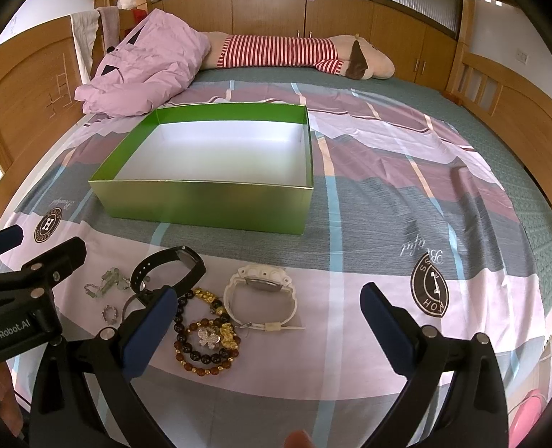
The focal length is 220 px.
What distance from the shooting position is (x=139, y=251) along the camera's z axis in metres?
0.22

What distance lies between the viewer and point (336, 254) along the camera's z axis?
0.759 feet

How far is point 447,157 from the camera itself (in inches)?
14.95

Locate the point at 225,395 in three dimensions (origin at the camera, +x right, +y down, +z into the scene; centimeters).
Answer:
(-4.1, 14.3, 14.0)

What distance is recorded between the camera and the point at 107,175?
23.0 centimetres

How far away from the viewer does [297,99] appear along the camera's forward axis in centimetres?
50.5

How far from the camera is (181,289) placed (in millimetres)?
178

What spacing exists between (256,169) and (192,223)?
0.12 m

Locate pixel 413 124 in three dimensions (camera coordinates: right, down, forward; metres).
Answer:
(0.384, -0.276, 0.483)

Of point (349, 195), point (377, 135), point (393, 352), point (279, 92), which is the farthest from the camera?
point (279, 92)

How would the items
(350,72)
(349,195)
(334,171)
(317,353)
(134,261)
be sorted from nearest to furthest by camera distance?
(317,353) → (134,261) → (349,195) → (334,171) → (350,72)

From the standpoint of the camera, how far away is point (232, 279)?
19.0 centimetres

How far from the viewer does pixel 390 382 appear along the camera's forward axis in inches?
5.70

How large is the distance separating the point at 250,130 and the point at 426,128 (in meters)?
0.49

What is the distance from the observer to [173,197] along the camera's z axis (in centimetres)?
21.0

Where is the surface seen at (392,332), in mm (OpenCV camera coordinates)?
(47, 44, 73)

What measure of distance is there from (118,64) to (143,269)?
682 mm

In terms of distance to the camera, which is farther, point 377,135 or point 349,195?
point 377,135

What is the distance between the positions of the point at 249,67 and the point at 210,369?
1.01m

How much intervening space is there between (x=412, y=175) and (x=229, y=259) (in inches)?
13.05

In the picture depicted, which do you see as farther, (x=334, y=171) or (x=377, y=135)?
(x=377, y=135)

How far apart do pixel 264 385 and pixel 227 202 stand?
172 millimetres

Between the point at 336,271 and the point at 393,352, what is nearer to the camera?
the point at 393,352
